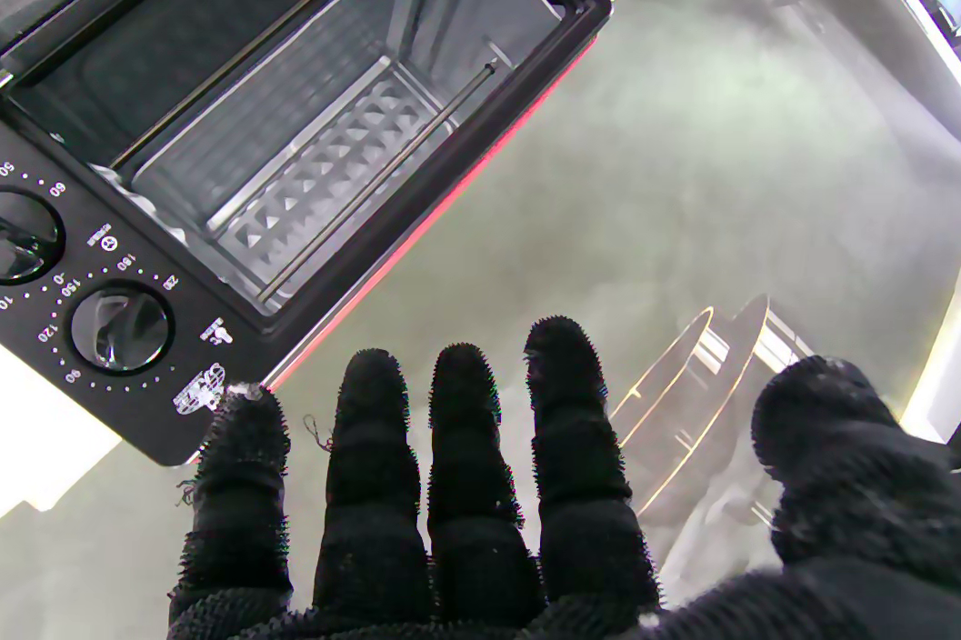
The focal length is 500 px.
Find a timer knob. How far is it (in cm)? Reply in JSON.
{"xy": [5, 235], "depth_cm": 19.3}
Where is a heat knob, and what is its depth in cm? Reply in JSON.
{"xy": [122, 327], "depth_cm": 20.5}
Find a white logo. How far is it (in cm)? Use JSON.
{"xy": [198, 387], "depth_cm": 21.2}
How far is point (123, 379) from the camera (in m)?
0.205
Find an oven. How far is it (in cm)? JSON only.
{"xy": [288, 158], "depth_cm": 40.2}
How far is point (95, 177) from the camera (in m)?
0.212
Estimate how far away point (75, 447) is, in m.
0.514
